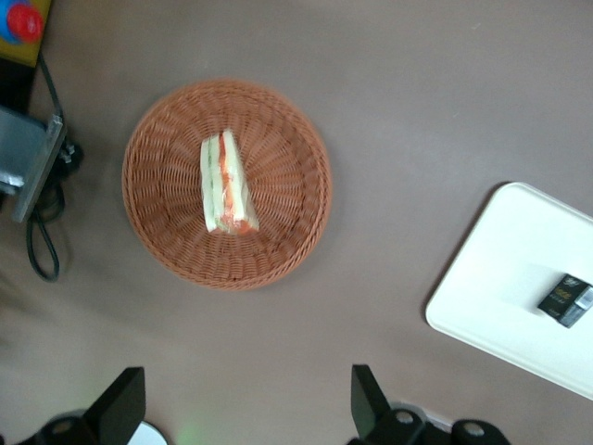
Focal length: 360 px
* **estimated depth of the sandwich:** 451 millimeters
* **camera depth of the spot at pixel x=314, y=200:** 513 millimeters
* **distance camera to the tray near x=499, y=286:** 582 millimeters
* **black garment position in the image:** no black garment in view
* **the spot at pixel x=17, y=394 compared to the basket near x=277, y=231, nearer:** the basket near x=277, y=231
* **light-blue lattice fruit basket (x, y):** can't see any light-blue lattice fruit basket
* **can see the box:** yes
